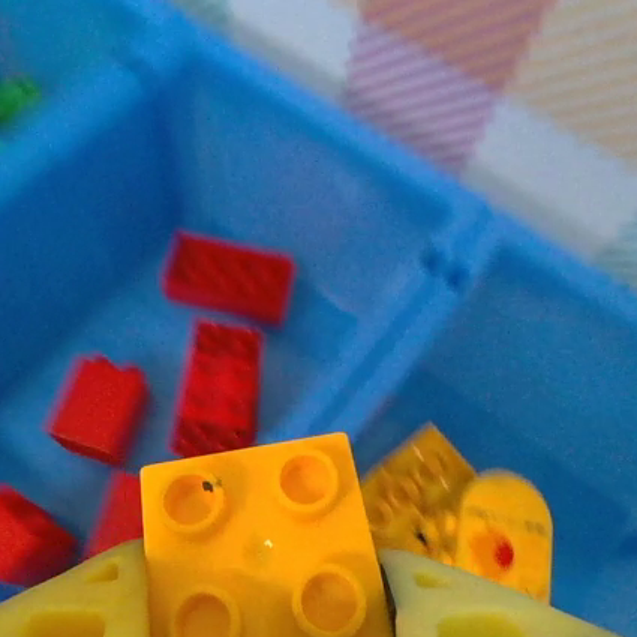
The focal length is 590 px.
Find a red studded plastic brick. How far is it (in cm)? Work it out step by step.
Pixel: (221, 276)
Opposite edges: (169, 264), (289, 292)
Apparent size = sqrt((289 - 169)^2 + (292 - 264)^2) = 123 px
Physical size: about 6.4 cm
Distance = focal length * physical size / apparent size = 590 * 6.4 / 123 = 30.7 cm
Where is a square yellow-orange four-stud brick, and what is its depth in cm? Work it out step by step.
Pixel: (264, 580)
Opposite edges: (149, 586), (371, 545)
Apparent size = sqrt((371 - 149)^2 + (586 - 545)^2) = 226 px
Physical size: about 3.0 cm
Distance = focal length * physical size / apparent size = 590 * 3.0 / 226 = 7.8 cm
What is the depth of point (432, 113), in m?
0.325
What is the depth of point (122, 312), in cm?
31.5
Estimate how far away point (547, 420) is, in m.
0.272
